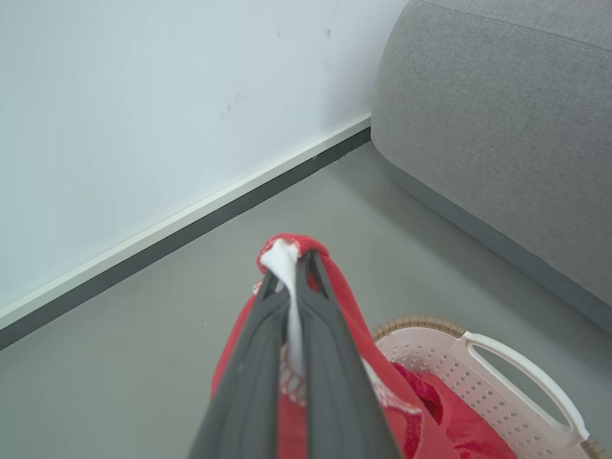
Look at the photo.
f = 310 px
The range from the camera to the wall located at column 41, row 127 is 0.34 m.
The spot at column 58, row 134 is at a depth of 0.35 m.
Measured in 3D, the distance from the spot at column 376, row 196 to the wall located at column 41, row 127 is 0.52 m.
